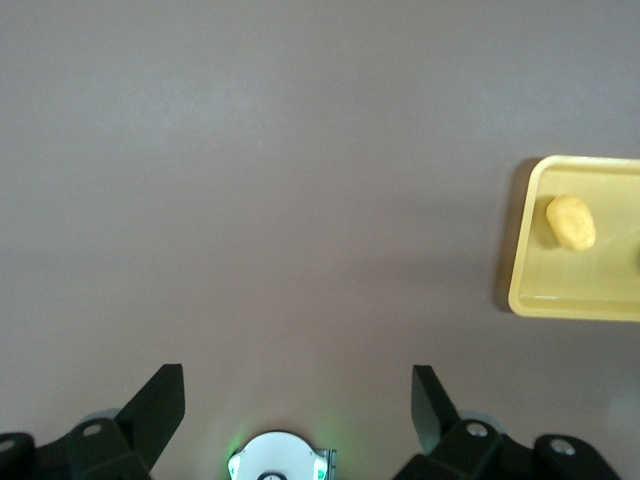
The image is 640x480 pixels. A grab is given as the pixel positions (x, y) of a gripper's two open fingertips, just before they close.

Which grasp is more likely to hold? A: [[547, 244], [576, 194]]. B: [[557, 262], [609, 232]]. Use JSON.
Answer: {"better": "A", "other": "slips"}

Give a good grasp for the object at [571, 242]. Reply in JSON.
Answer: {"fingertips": [[560, 249], [566, 192]]}

